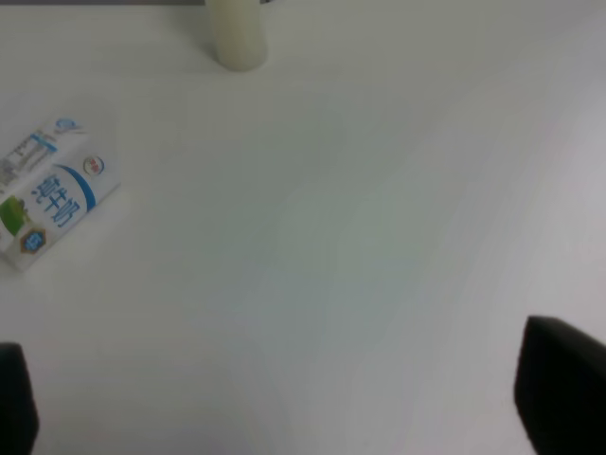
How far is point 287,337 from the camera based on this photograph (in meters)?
0.39

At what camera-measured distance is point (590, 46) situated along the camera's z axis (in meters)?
0.53

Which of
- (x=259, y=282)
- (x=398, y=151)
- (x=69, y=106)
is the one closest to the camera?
(x=259, y=282)

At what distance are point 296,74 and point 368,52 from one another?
0.07 m

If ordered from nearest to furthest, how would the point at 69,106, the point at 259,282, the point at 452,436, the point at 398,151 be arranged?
the point at 452,436 → the point at 259,282 → the point at 398,151 → the point at 69,106

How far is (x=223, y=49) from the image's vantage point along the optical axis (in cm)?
53.7

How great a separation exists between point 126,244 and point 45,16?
328 mm

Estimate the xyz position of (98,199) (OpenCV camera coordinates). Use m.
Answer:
(-0.169, -0.032, 0.469)

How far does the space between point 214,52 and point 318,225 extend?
0.765 ft

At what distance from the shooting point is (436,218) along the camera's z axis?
0.44 meters

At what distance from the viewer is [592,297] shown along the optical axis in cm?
39.3

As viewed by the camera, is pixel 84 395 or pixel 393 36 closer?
pixel 84 395

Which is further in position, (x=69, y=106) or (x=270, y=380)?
(x=69, y=106)

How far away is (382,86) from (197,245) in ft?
0.72

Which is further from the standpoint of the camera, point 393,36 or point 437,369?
point 393,36

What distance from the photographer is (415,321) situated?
1.287ft

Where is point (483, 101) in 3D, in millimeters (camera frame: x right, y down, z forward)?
(149, -118, 501)

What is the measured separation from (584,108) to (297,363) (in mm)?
320

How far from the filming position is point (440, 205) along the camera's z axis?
44.4 centimetres

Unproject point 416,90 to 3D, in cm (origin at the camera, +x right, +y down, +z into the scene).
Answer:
(9.5, -13.2, 51.6)

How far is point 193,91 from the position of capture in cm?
54.0

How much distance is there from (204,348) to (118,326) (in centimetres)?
6.5

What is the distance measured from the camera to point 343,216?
0.45 metres
